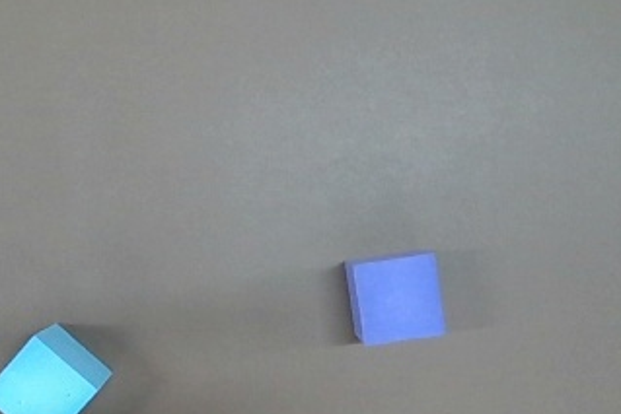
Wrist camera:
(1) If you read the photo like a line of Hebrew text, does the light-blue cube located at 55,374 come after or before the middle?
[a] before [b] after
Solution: b
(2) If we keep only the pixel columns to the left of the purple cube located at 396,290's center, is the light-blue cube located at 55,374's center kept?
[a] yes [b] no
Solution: a
